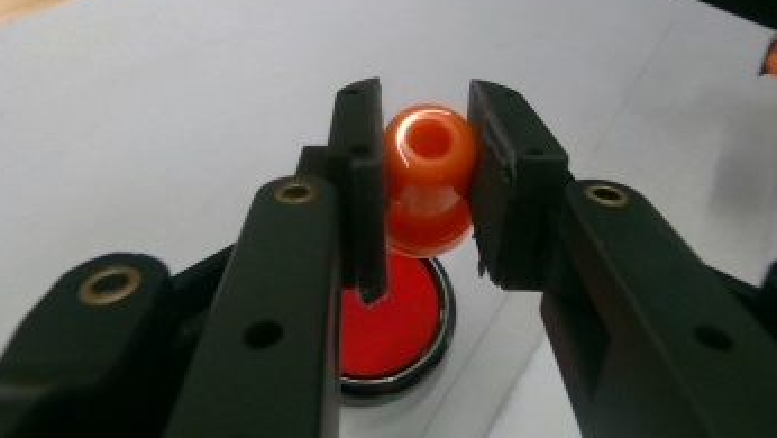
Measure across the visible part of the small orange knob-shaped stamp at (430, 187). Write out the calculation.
True size ~ 3.2 cm
Edge pixels: (430, 104), (430, 254)
Size in pixels = 254 - 104 = 150 px
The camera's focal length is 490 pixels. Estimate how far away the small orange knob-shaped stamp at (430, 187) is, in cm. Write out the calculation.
Distance from the camera = focal length * true size / size in pixels = 490 * 3.2 / 150 = 10.5 cm
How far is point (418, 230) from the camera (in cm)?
10.3
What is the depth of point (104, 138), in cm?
22.0
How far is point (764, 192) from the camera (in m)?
0.27
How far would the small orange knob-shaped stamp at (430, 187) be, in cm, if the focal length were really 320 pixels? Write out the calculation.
Distance from the camera = focal length * true size / size in pixels = 320 * 3.2 / 150 = 6.8 cm
